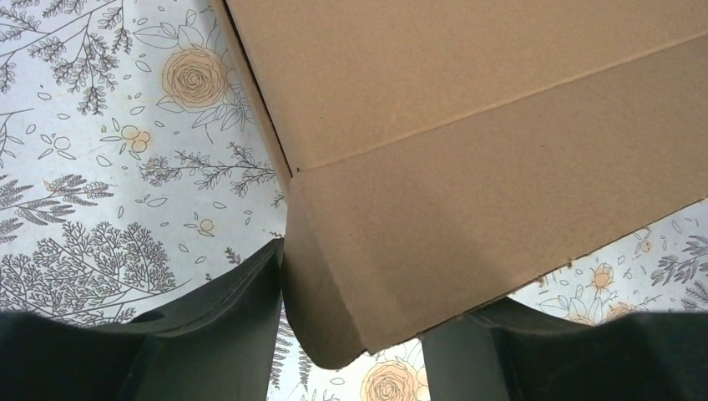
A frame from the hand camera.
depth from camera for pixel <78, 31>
21.4 centimetres
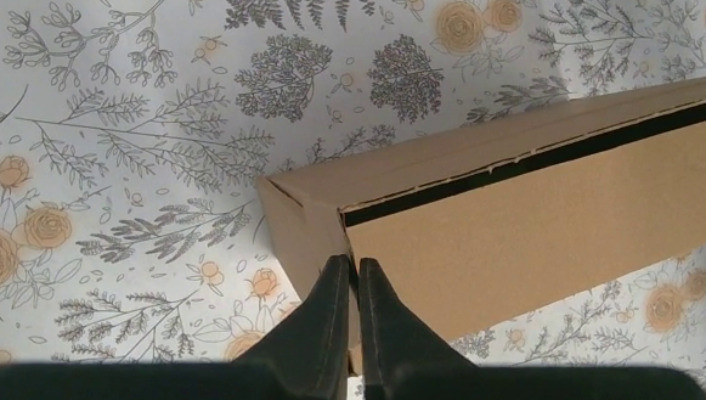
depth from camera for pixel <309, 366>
7.5 centimetres
